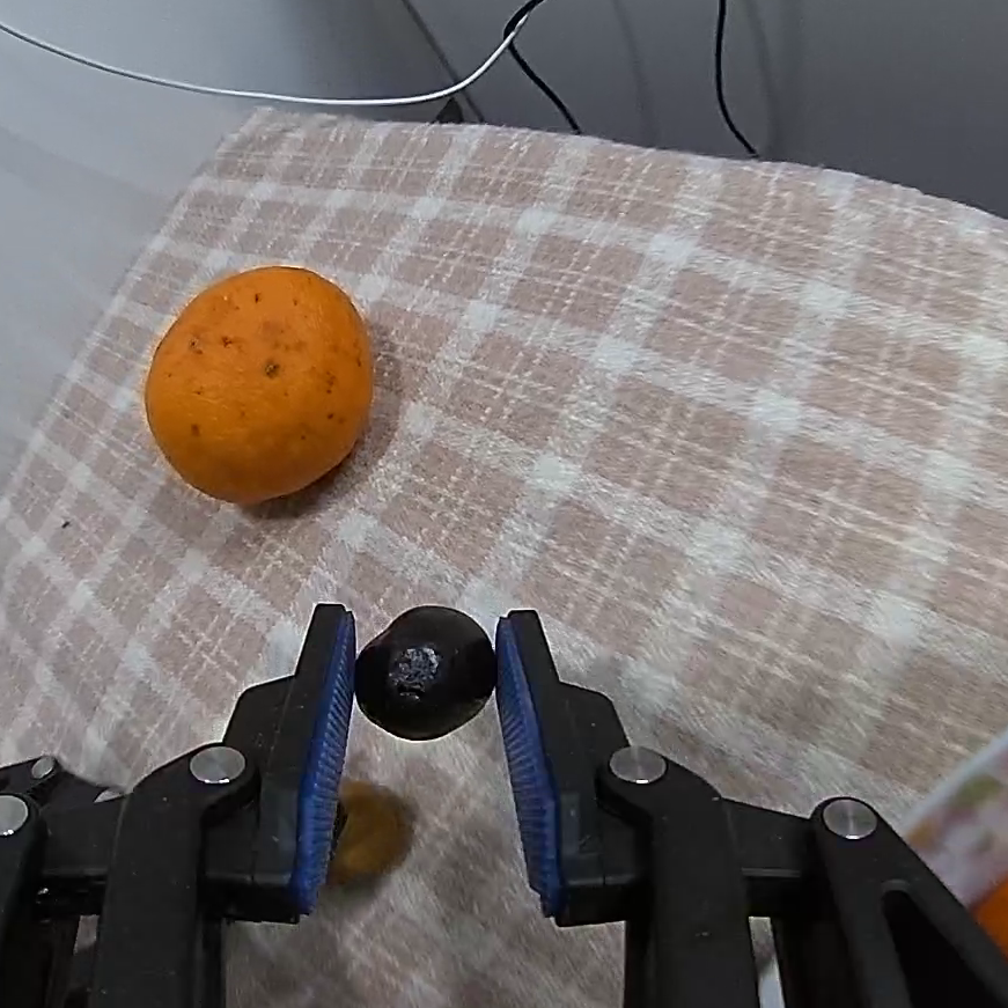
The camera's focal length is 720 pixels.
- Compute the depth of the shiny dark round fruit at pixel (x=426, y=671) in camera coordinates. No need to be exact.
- Approx. 110 mm
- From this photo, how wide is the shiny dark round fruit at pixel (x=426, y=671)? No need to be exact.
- Approx. 24 mm
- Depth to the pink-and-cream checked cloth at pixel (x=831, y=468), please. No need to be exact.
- Approx. 153 mm
